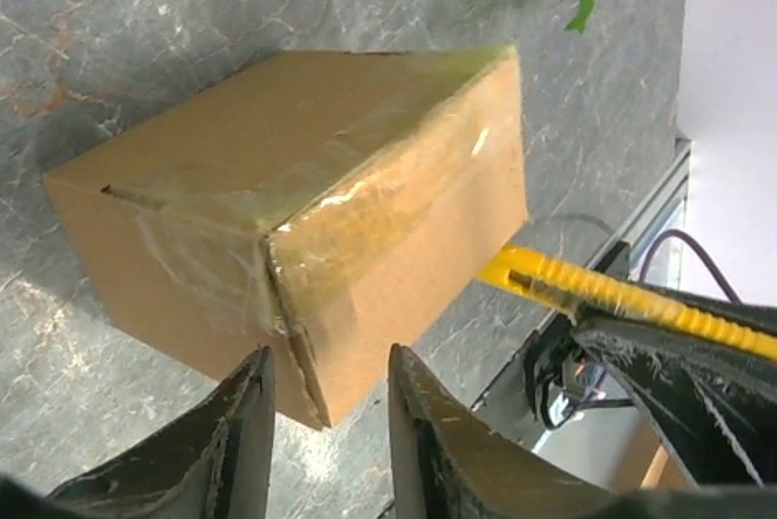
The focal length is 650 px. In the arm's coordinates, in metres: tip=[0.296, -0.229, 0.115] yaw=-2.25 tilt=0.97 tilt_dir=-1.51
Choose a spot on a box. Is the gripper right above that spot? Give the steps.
Box: at (307, 208)
Spot straight below the gripper: (238, 327)
Error right in the image ≈ -0.001 m
Error up in the image ≈ 0.035 m
Image right, in the arm's axes = (cos(yaw), sin(yaw)) = (cos(-2.25), sin(-2.25)) = (-0.628, -0.778)
Image up, in the arm's axes = (-sin(yaw), cos(yaw)) = (0.778, -0.628)
Move = error right * image right + error up * image up = -0.001 * (-0.628, -0.778) + 0.035 * (0.778, -0.628) = (0.028, -0.021) m
Goal = tip + move = (0.296, -0.229) + (0.028, -0.021) = (0.324, -0.250) m
Distance to move = sqrt(0.028^2 + (-0.021)^2) = 0.035 m
Lined up (within 0.02 m)? 0.035 >= 0.02, so no
